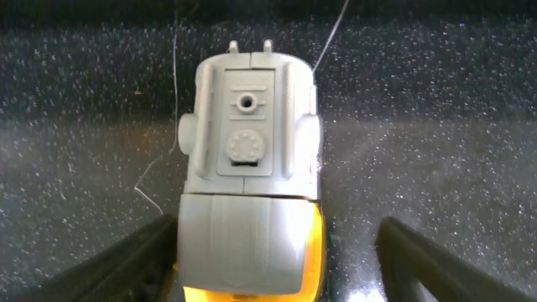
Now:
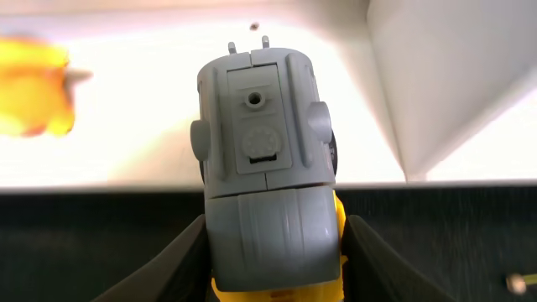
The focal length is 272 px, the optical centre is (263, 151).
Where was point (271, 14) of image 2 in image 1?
out of view
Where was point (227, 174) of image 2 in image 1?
moved
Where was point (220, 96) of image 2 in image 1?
moved
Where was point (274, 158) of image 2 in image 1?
moved
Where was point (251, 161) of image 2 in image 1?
moved
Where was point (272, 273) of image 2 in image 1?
moved
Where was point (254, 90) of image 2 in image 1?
moved
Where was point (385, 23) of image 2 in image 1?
out of view
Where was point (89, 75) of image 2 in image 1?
out of view
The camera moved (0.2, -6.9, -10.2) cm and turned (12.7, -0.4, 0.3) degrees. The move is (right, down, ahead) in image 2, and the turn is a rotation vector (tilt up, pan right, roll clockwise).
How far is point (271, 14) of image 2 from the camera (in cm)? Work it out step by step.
Same point in image 1: out of view, so can't triangulate
Estimated depth: about 27.7 cm
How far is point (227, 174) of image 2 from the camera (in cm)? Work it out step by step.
Same point in image 1: it moved, so can't triangulate
Estimated depth: about 8.4 cm
